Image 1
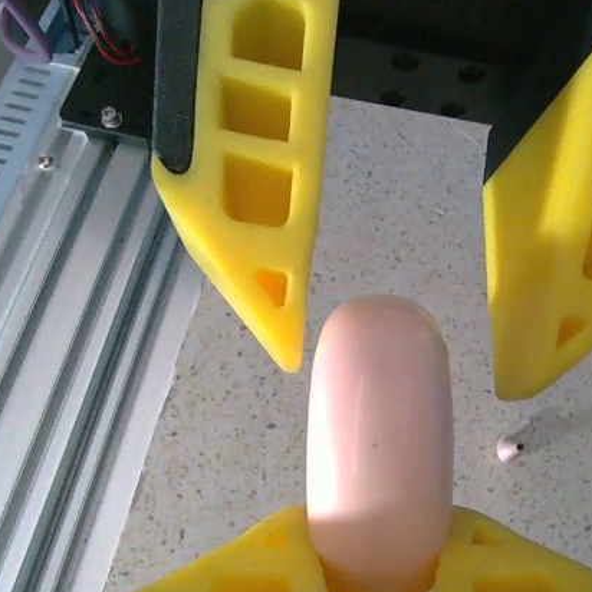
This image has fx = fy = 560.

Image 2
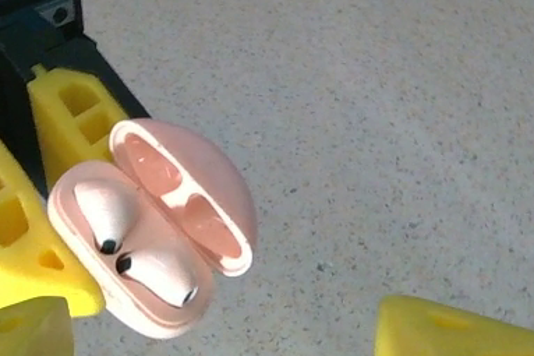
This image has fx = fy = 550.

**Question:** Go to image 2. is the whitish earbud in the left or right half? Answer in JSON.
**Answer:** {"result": "left"}

